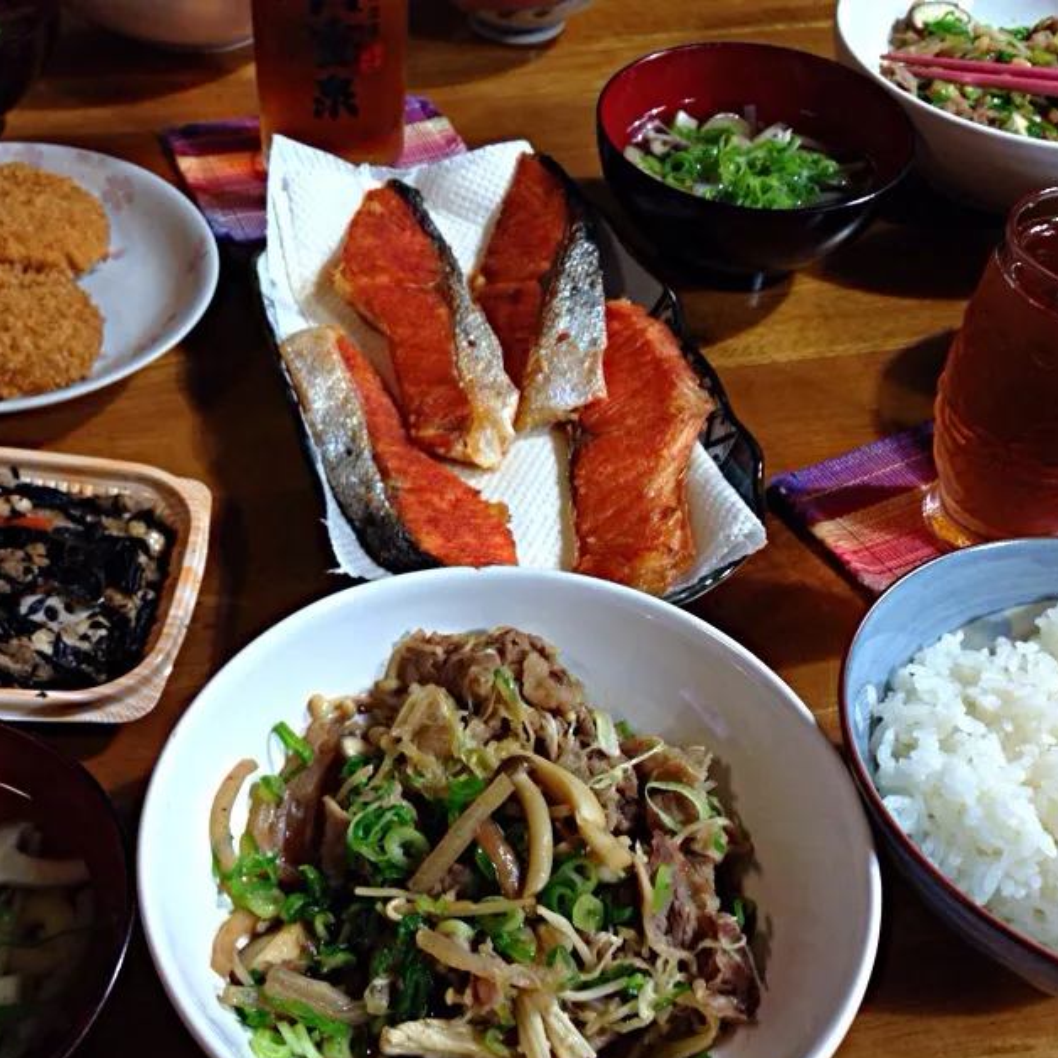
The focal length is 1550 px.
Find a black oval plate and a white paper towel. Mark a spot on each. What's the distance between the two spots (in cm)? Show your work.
Black oval plate: at (667, 310), depth ≈ 55.3 cm
White paper towel: at (465, 228), depth ≈ 61.0 cm
Offset in the image plane ≈ 8.3 cm
Depth offset = 61.0 - 55.3 = 5.7 cm
Straight-line distance = √(offset in the image plane² + depth offset²) = √(8.3² + 5.7²) = 10.1 cm
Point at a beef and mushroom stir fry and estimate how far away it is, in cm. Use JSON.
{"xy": [484, 897], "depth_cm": 38.4}
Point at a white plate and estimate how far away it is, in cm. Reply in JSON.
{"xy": [122, 285], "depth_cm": 59.0}
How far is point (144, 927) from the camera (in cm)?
36.4
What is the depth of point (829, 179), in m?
0.601
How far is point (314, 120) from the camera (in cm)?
61.3
